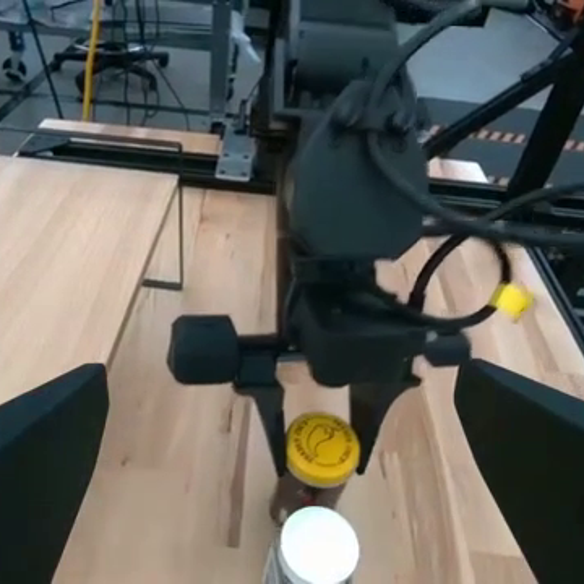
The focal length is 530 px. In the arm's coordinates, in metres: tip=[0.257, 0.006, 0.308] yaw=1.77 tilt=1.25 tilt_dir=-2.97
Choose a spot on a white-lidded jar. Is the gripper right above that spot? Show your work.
White-lidded jar: at (317, 552)
Spot straight below the gripper: below the image
Error right in the image ≈ 0.048 m
Error up in the image ≈ 0.067 m
Image right, in the arm's axes = (cos(yaw), sin(yaw)) = (cos(1.77), sin(1.77)) = (-0.198, 0.980)
Image up, in the arm's axes = (-sin(yaw), cos(yaw)) = (-0.980, -0.198)
Move = error right × image right + error up × image up = 0.048 × (-0.198, 0.980) + 0.067 × (-0.980, -0.198) = (-0.075, 0.034) m
New position = tip + move = (0.257, 0.006) + (-0.075, 0.034) = (0.182, 0.040) m
Length of the move = √((-0.075)² + 0.034²) = 0.082 m
Lined up (within 0.02 m)? 0.082 ≥ 0.02, so no
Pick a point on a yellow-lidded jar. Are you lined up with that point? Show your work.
Yellow-lidded jar: at (323, 446)
Spot straight below the gripper: below the image
Error right in the image ≈ 0.058 m
Error up in the image ≈ 0.129 m
Image right, in the arm's axes = (cos(yaw), sin(yaw)) = (cos(1.77), sin(1.77)) = (-0.198, 0.980)
Image up, in the arm's axes = (-sin(yaw), cos(yaw)) = (-0.980, -0.198)
Move = error right × image right + error up × image up = 0.058 × (-0.198, 0.980) + 0.129 × (-0.980, -0.198) = (-0.138, 0.031) m
New position = tip + move = (0.257, 0.006) + (-0.138, 0.031) = (0.119, 0.037) m
Length of the move = √((-0.138)² + 0.031²) = 0.141 m
Lined up (within 0.02 m)? 0.141 ≥ 0.02, so no
